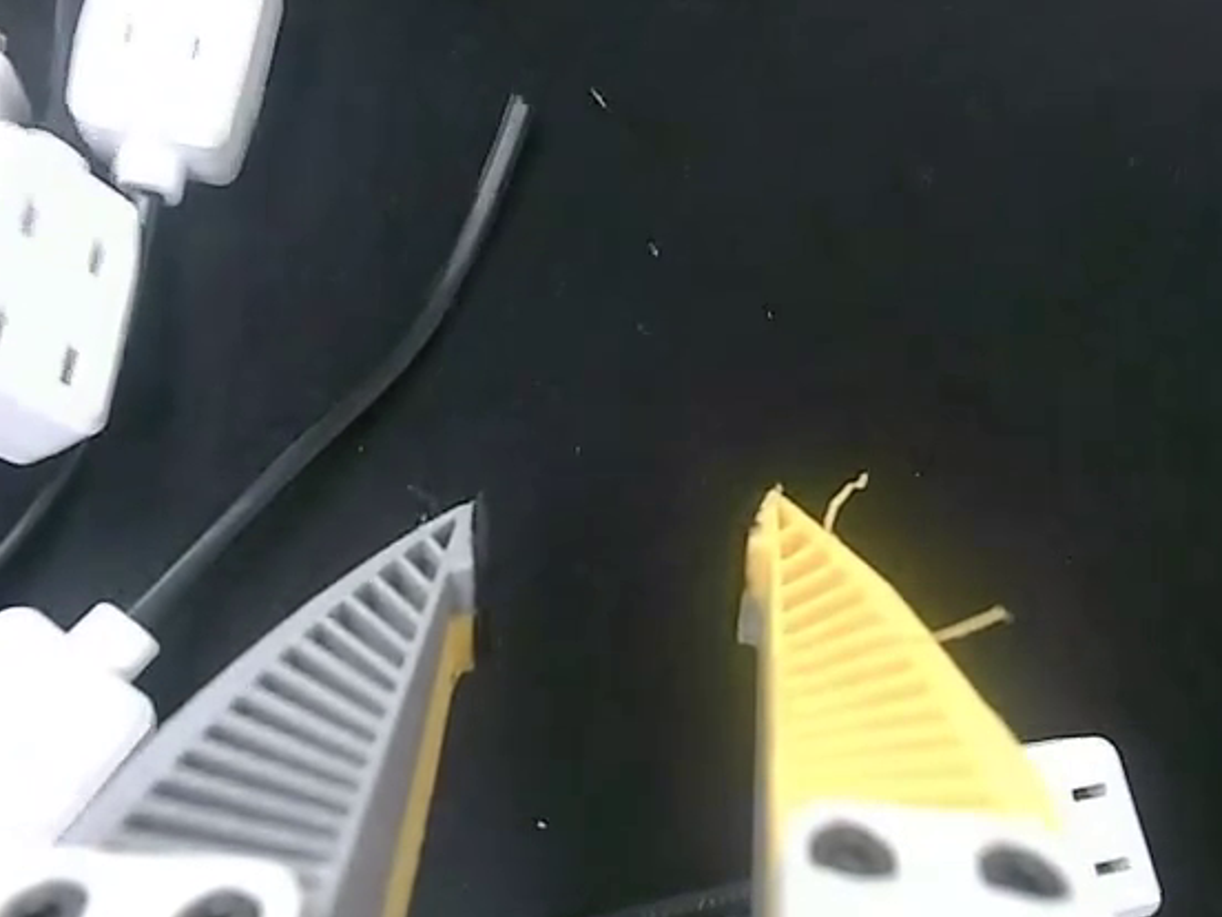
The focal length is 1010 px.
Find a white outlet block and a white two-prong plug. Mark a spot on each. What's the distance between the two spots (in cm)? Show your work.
White outlet block: pixel (27, 249), depth ≈ 16.3 cm
White two-prong plug: pixel (180, 23), depth ≈ 19.4 cm
Difference in the image plane ≈ 4.9 cm
Depth difference = 19.4 - 16.3 = 3.1 cm
Distance = √(difference in the image plane² + depth difference²) = √(4.9² + 3.1²) = 5.8 cm
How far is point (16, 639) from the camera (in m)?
0.149
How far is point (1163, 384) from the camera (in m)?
0.244
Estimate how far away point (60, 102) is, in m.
0.195
